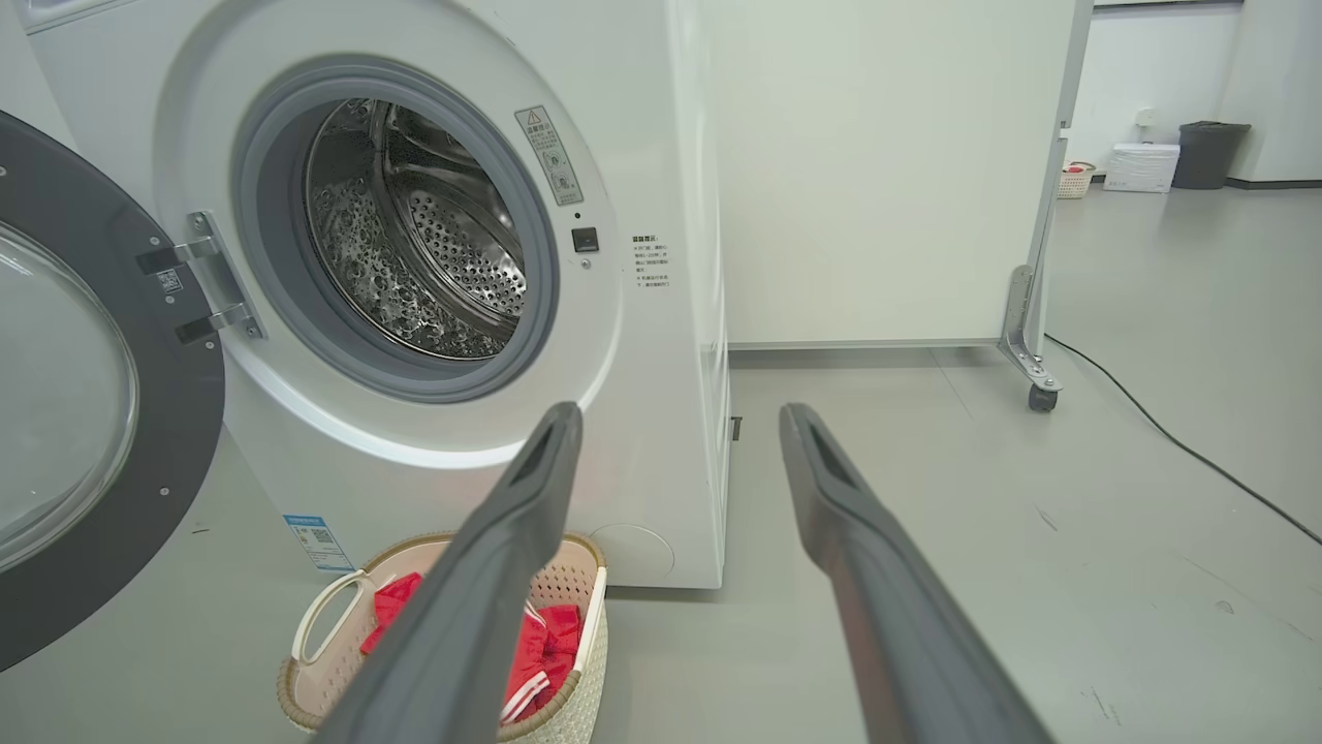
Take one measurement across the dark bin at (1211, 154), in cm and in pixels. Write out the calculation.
Physical size ≈ 28.2 cm
Edges: (1207, 189), (1216, 121)
Apparent size = √((1216 - 1207)² + (189 - 121)²) = 69 px
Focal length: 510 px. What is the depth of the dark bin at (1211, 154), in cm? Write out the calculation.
Distance from the camera = focal length · physical size / apparent size = 510 · 28.2 / 69 = 208.4 cm
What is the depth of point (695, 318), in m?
0.444
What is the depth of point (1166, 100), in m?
2.238
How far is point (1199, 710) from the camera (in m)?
0.460
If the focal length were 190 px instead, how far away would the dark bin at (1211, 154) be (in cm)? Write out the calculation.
Distance from the camera = focal length · physical size / apparent size = 190 · 28.2 / 69 = 77.7 cm
